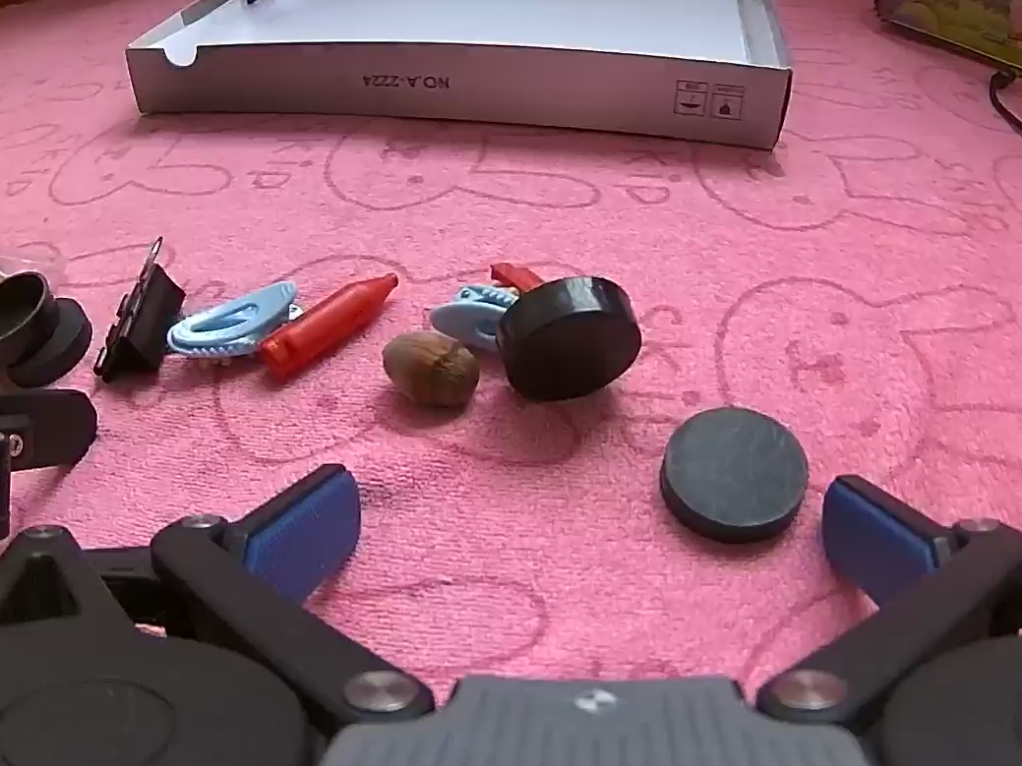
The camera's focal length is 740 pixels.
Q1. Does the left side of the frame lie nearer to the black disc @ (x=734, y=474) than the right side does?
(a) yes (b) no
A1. b

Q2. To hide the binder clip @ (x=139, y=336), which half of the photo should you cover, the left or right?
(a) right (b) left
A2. b

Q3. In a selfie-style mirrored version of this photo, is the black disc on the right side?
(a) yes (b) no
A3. b

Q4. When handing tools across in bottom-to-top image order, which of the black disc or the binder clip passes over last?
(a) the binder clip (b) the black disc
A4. a

